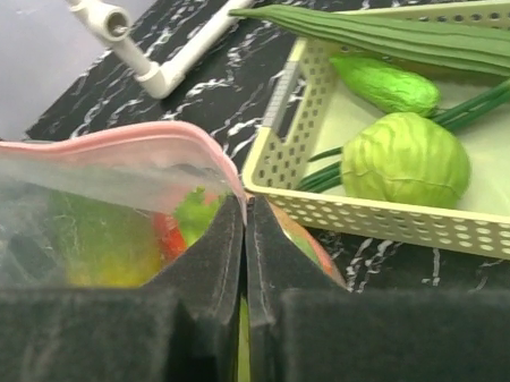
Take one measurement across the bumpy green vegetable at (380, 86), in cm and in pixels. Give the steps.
True size ≈ 4.1 cm
Edge pixels: (374, 104), (390, 64)
Apparent size = √((390 - 374)² + (104 - 64)²) = 43 px
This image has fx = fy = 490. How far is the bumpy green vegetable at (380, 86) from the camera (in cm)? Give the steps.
Distance = focal length · true size / apparent size = 490 · 4.1 / 43 = 46.7 cm
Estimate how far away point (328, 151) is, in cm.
49.8
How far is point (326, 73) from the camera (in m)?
0.529
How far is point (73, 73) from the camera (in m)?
0.836
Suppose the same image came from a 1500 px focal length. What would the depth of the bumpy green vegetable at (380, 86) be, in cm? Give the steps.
Distance = focal length · true size / apparent size = 1500 · 4.1 / 43 = 143.0 cm
